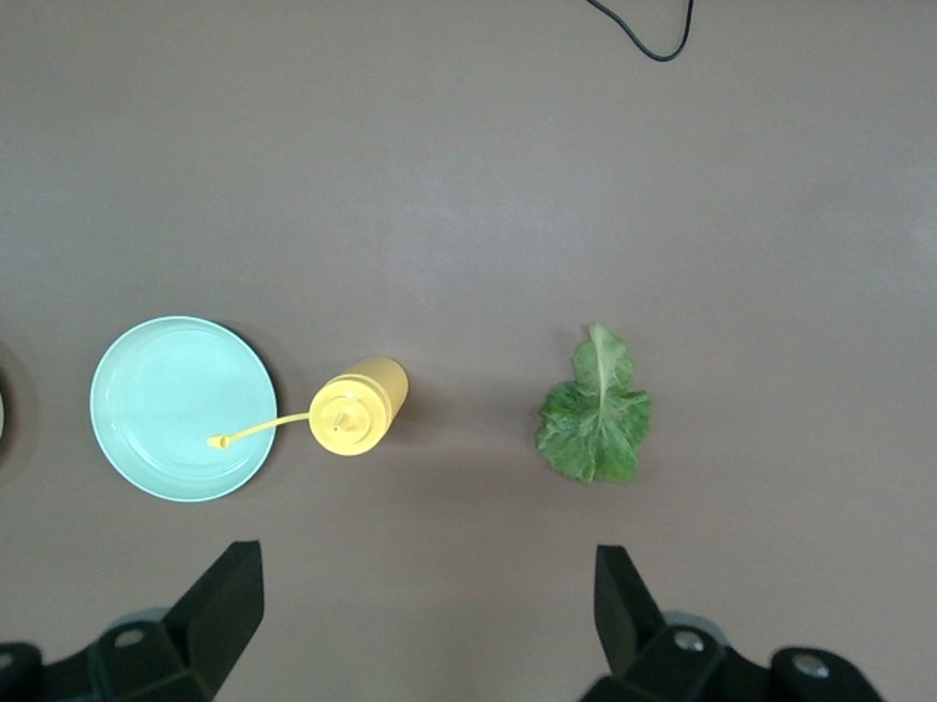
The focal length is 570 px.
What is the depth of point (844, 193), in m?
0.578
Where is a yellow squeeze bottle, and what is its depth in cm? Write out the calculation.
Location: (353, 410)
Edge pixels: (334, 378), (386, 430)
Size in pixels = √((386 - 334)² + (430 - 378)²) = 74 px
Physical size ≈ 5.8 cm
Distance from the camera = focal length × physical size / size in pixels = 570 × 5.8 / 74 = 44.7 cm
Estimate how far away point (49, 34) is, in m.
0.577
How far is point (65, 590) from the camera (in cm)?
64.3
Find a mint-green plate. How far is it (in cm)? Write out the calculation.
Location: (180, 380)
Edge pixels: (91, 408), (275, 408)
Size in pixels = 275 - 91 = 184 px
Physical size ≈ 19.6 cm
Distance from the camera = focal length × physical size / size in pixels = 570 × 19.6 / 184 = 60.7 cm
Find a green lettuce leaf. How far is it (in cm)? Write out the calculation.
Location: (596, 423)
Edge pixels: (567, 475), (632, 367)
Size in pixels = √((632 - 567)² + (475 - 367)²) = 126 px
Physical size ≈ 13.5 cm
Distance from the camera = focal length × physical size / size in pixels = 570 × 13.5 / 126 = 61.1 cm
